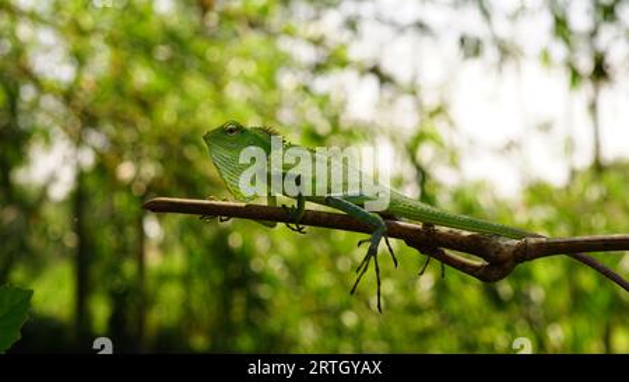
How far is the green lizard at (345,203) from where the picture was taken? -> Approximately 40.7 centimeters.
